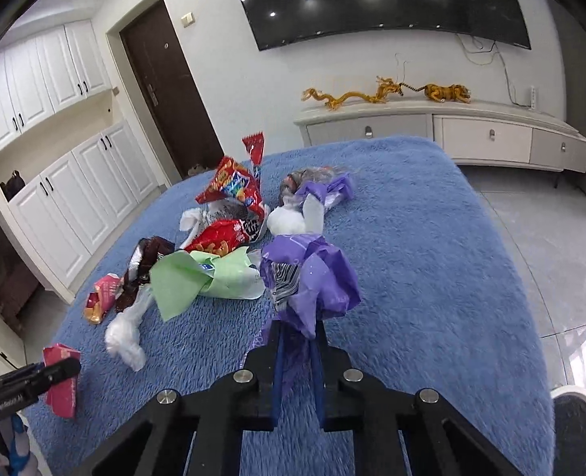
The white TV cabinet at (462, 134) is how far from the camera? Approximately 897mm
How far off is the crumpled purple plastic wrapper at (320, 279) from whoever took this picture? Approximately 100mm
